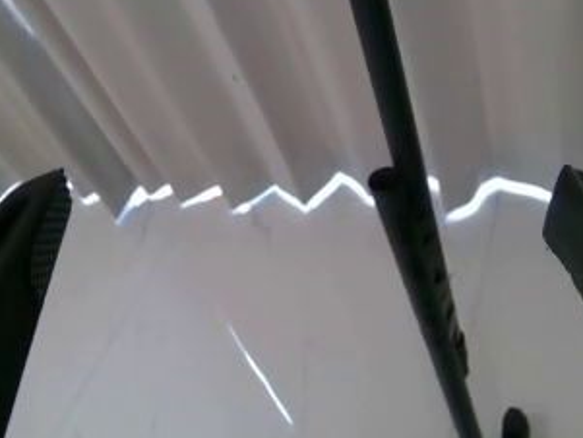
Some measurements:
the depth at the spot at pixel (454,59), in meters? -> It's roughly 1.07 m from the lens.
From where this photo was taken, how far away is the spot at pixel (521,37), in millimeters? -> Approximately 1000 mm.
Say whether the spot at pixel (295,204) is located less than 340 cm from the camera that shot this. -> Yes
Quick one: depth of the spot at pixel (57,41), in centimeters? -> Roughly 131 cm.
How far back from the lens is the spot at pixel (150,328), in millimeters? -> 1351 mm.
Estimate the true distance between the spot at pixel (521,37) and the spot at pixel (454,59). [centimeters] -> About 11 cm, straight-line.
